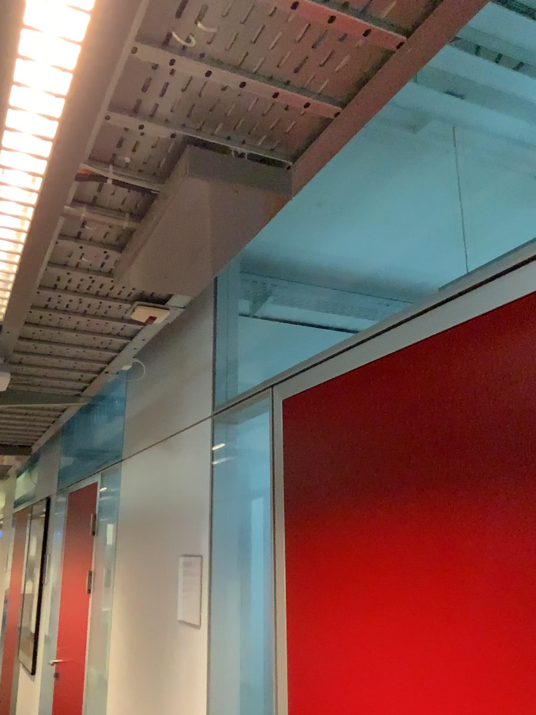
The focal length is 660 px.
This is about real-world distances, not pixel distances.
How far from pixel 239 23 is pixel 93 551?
12.6ft

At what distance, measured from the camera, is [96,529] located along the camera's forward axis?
4080mm

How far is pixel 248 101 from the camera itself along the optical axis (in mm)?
944

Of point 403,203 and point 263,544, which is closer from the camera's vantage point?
point 263,544

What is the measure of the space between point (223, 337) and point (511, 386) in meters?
1.40

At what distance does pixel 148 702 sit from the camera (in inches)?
98.1

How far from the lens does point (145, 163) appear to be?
1081 millimetres

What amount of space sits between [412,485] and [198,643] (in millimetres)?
1220

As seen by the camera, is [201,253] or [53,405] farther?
[53,405]

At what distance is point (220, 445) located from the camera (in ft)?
7.34

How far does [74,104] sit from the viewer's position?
82 cm

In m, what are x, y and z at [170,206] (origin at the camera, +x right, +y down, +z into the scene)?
(-0.16, -0.25, 1.09)

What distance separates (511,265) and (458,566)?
50 cm

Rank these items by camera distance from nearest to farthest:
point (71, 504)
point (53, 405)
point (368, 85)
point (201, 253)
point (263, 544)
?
point (368, 85) < point (201, 253) < point (263, 544) < point (53, 405) < point (71, 504)

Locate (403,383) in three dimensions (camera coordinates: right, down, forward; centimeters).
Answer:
(27, 5, 132)

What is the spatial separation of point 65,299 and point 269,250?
3.68ft

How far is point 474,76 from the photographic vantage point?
238cm

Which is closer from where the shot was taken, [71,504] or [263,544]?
[263,544]

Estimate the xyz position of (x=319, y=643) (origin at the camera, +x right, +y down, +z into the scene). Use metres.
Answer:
(0.11, 0.63, 1.48)

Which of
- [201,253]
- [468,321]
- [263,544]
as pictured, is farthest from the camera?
[263,544]

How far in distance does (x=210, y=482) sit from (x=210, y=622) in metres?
0.43

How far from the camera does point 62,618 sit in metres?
4.18

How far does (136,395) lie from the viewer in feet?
10.6
